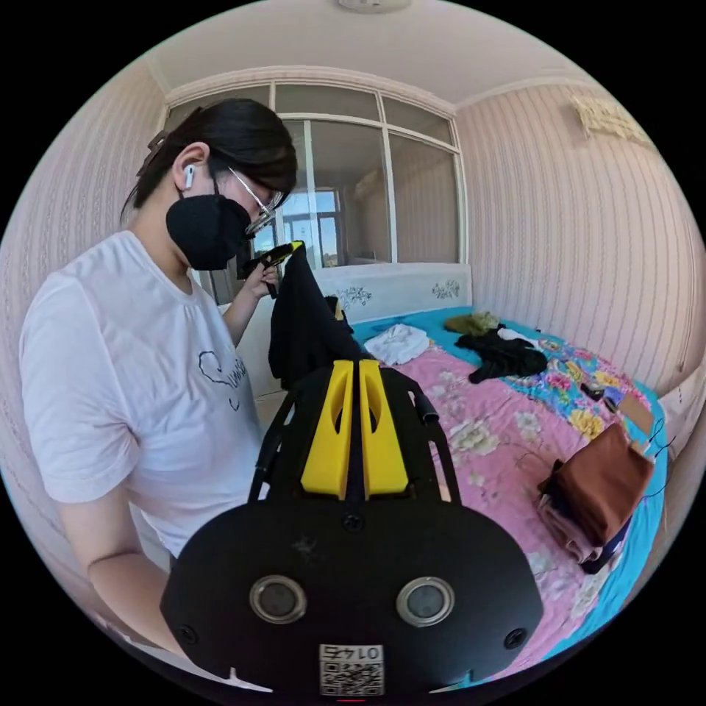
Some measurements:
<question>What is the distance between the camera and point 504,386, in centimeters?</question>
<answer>82.5 cm</answer>
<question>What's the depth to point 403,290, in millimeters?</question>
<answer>1638 mm</answer>
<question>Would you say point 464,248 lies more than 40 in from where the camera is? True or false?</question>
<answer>true</answer>
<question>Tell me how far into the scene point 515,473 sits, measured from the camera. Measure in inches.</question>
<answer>18.0 in</answer>
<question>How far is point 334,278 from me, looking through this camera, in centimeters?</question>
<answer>140.1 cm</answer>
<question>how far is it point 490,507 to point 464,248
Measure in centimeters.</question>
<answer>230.2 cm</answer>
